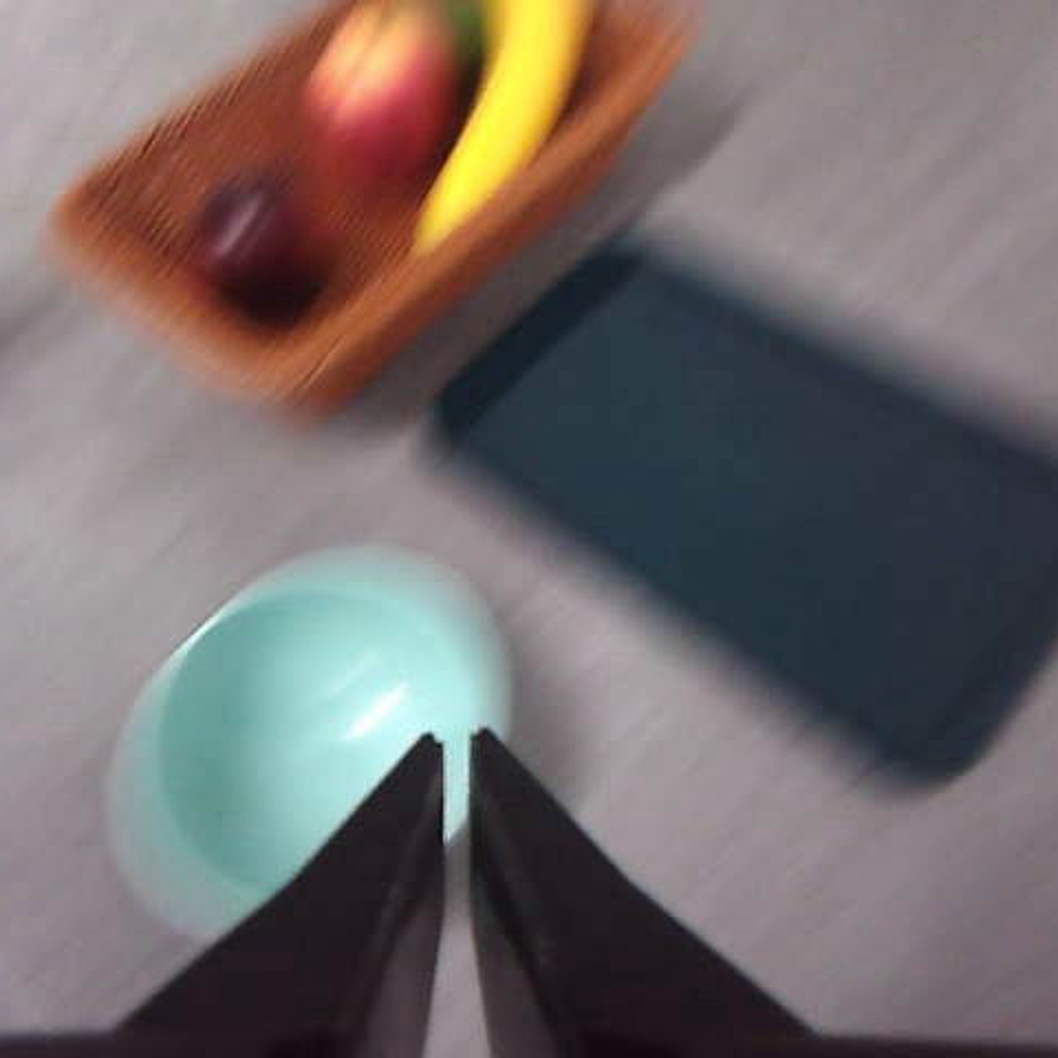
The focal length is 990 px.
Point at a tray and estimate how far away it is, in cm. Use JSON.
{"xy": [790, 497], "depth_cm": 41.7}
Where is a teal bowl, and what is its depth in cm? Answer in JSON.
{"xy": [307, 735], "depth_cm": 37.8}
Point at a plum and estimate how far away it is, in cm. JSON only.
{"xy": [252, 230], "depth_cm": 46.2}
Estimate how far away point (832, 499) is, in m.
0.414
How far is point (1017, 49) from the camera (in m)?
0.573
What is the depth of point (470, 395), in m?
0.470
